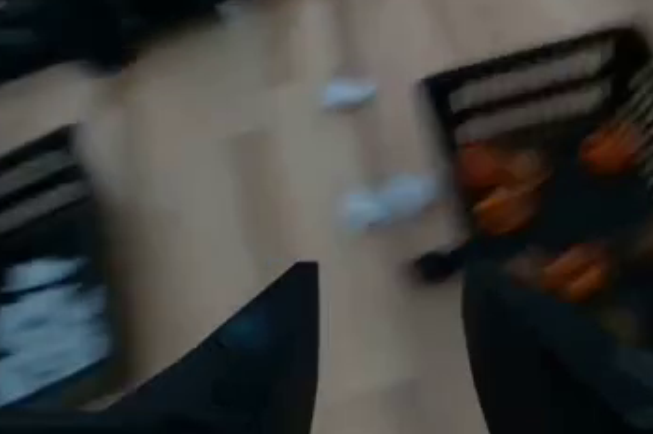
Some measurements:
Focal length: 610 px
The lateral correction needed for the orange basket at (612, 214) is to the right.
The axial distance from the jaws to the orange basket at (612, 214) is 178 mm.
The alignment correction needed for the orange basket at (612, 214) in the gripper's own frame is 128 mm to the right and 66 mm down.
